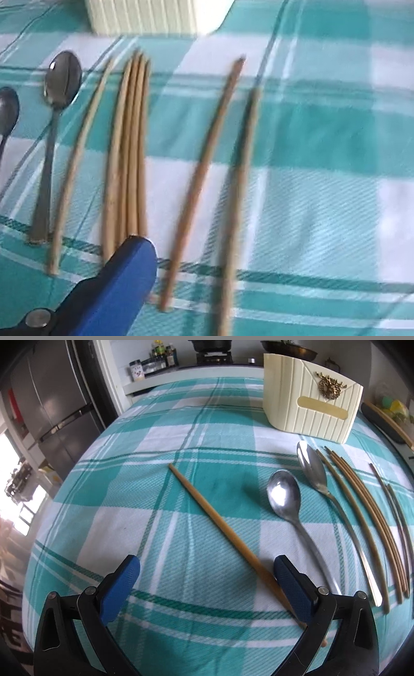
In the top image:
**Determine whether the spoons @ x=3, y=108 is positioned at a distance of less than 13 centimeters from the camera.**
no

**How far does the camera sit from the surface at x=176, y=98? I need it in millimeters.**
I'd say 309 millimeters.

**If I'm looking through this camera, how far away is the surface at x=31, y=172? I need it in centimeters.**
27.6 centimeters from the camera.

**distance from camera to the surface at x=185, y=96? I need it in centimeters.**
Close to 30.9 centimeters.

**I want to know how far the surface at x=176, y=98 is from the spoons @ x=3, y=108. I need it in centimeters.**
Somewhere around 16.9 centimeters.

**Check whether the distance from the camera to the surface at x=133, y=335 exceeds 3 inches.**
yes

